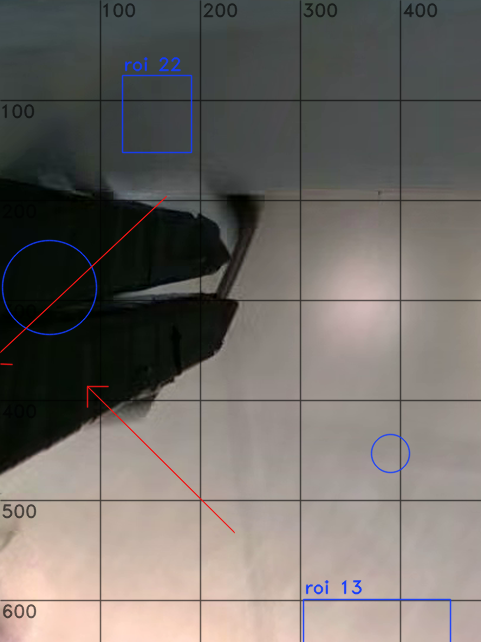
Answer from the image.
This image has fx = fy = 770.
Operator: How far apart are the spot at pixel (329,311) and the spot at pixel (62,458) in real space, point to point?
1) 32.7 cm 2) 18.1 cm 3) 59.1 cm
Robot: 3)
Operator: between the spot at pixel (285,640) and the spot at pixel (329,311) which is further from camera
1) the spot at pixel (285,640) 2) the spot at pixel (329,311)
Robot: 1)
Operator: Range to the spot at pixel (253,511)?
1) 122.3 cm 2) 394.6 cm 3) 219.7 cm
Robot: 1)
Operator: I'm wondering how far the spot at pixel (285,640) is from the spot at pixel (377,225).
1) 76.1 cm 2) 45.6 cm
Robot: 1)
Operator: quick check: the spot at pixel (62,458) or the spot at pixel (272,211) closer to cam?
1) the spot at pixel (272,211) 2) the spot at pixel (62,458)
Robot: 1)
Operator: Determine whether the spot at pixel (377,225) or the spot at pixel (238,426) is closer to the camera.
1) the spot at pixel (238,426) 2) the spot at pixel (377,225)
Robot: 2)
